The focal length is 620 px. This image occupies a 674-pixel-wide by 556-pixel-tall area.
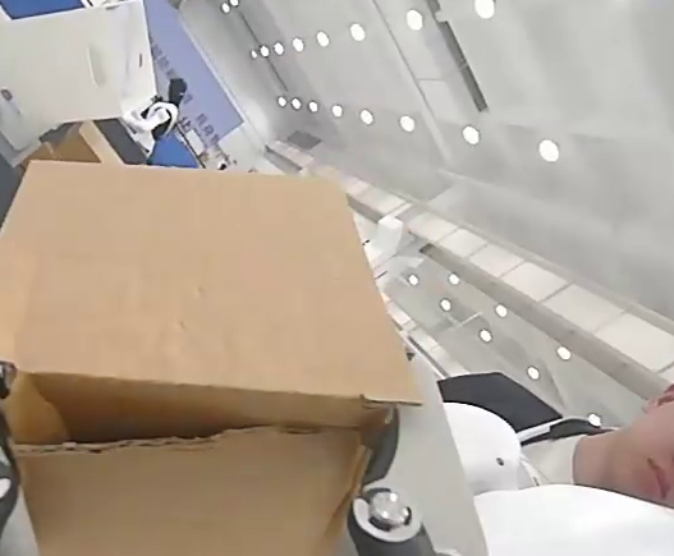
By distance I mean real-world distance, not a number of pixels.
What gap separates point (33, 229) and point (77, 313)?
1.15 inches

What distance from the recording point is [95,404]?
0.097 m

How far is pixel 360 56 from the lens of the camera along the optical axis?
317.44 inches

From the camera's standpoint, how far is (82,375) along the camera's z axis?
9.5 centimetres

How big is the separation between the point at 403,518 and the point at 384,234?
24.782 feet

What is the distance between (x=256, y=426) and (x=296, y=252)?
0.144 ft

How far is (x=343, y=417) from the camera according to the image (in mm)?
106

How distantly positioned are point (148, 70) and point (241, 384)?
56.29 inches

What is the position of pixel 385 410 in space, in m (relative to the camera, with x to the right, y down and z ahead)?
(0.008, 0.023, 0.107)

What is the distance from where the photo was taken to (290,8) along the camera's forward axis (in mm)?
8200

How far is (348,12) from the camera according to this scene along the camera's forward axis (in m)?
7.852

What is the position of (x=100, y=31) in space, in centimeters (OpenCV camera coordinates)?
(-44.2, -47.5, 115.0)

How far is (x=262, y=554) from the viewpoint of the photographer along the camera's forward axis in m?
0.129

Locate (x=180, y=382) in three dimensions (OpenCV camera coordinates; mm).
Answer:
(-25, 17, 99)

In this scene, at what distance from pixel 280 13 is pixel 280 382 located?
8.804 meters

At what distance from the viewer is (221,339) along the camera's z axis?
0.357ft

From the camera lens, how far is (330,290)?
0.127 meters
